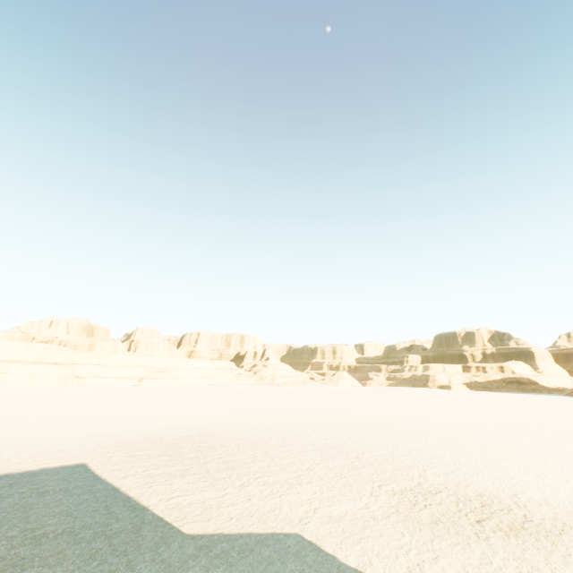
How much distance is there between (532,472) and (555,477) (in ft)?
2.91

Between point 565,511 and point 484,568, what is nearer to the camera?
point 484,568

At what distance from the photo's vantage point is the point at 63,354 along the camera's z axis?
236 feet

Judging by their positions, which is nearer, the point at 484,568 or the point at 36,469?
the point at 484,568

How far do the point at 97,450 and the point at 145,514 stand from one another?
9578 mm

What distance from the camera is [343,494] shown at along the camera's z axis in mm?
11141

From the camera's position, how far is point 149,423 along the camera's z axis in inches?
988

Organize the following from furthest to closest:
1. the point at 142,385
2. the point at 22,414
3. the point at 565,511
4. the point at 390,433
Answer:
1. the point at 142,385
2. the point at 22,414
3. the point at 390,433
4. the point at 565,511

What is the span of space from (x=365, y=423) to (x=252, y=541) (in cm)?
2235

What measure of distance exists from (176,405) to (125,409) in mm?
6773

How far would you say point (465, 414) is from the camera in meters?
36.0

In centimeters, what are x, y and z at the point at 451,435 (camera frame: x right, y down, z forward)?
(1310, 1182, 2272)

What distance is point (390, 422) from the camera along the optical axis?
28.5 meters

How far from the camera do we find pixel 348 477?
42.6 feet

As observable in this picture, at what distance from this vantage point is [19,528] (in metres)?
8.29

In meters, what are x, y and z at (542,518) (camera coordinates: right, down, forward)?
(8.55, 7.77, 9.59)

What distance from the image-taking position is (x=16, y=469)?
1304cm

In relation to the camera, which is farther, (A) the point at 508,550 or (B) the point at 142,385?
(B) the point at 142,385

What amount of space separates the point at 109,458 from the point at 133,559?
385 inches

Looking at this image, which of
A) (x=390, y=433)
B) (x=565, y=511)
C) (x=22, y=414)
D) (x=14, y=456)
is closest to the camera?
(x=565, y=511)

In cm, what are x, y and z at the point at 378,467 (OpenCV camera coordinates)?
(463, 914, 1445)

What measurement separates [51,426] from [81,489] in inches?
631

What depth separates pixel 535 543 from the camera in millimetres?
8125
